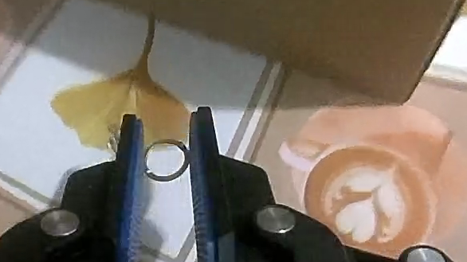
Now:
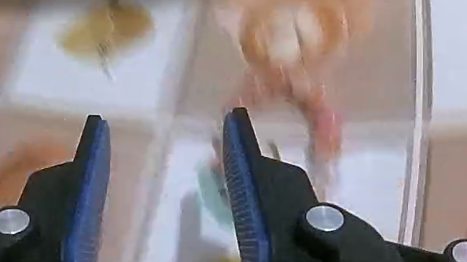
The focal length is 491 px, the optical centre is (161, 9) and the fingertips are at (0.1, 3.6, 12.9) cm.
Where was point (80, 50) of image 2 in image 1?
[82, 124]
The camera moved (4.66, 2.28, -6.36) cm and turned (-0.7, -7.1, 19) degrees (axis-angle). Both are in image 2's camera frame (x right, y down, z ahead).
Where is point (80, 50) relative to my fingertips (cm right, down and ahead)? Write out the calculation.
Match in image 1: (82, 124)
Lens distortion: small
With the camera's turn undone = (82, 124) rotated by (0.7, 7.1, -19) degrees = (183, 126)
Shift in x = 183 − 80 = 103 px
Pixels from centre = 183 − 161 = 22 px
Depth = (focal length × move right − pixels from centre × move ahead) / shift = (491 × 4.66 − 22 × (-6.36)) / 103 = (2288.06 − (-139.92)) / 103 = 2427.98 / 103 = 23.6 cm
Right of the camera = (x − centre x) × depth / focal length = (80 − 161) × 23.6 / 491 = -3.9 cm
Down from the camera = (y − centre y) × depth / focal length = (50 − 9) × 23.6 / 491 = 2.0 cm
From the fingertips = (right, down, depth) − fingertips = (-3.9, 2.0, 23.6) − (0.1, 3.6, 12.9) = (-4.0, -1.6, 10.7) cm
Would the fingertips close on that exact spot? no
